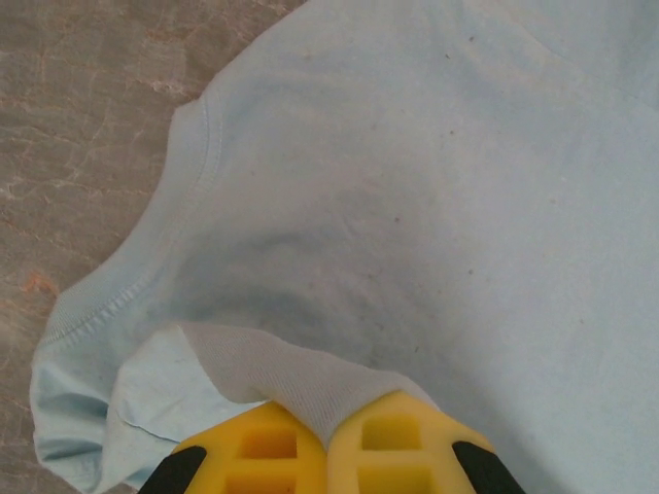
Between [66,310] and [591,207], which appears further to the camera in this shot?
[591,207]

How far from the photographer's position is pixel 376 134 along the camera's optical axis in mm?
219

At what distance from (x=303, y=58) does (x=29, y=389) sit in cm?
23.2

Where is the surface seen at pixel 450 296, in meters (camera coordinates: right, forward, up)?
(0.070, 0.224, -0.027)

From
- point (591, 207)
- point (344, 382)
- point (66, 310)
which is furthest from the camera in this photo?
point (591, 207)

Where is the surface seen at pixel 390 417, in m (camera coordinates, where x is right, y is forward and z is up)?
(0.012, 0.071, -0.030)

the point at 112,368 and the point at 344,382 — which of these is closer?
the point at 344,382

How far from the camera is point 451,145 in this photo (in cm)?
22.1

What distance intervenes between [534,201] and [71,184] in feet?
0.827

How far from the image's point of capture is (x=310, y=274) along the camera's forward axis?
22.0 cm

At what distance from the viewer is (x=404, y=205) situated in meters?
0.221

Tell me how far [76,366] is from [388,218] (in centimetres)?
18.1

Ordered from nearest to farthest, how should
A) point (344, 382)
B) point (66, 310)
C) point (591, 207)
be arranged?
1. point (344, 382)
2. point (66, 310)
3. point (591, 207)

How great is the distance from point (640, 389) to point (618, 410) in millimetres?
18

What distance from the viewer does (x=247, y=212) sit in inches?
8.57

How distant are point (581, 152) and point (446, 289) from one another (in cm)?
10.8

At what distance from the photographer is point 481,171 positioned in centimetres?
22.3

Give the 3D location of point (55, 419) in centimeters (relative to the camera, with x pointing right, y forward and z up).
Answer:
(-13.8, 20.5, -8.8)

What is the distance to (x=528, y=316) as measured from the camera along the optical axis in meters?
0.227

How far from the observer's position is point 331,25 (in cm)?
21.6

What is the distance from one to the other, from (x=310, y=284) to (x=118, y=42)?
163 mm

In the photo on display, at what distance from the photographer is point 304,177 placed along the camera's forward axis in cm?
21.8

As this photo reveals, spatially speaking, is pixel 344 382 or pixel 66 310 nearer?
pixel 344 382
